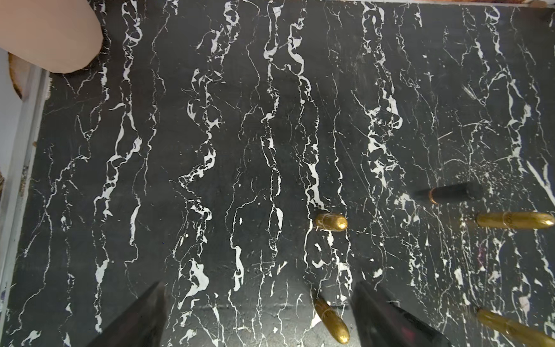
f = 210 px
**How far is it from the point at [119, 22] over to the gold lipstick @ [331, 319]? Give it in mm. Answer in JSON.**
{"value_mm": 492}

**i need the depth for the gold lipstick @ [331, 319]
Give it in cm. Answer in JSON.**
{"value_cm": 23.2}

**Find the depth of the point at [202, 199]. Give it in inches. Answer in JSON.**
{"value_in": 11.3}

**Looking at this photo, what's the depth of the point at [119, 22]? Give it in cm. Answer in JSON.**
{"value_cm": 32.0}

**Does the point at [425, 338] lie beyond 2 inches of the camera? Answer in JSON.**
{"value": true}

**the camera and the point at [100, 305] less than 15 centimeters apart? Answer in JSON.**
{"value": false}

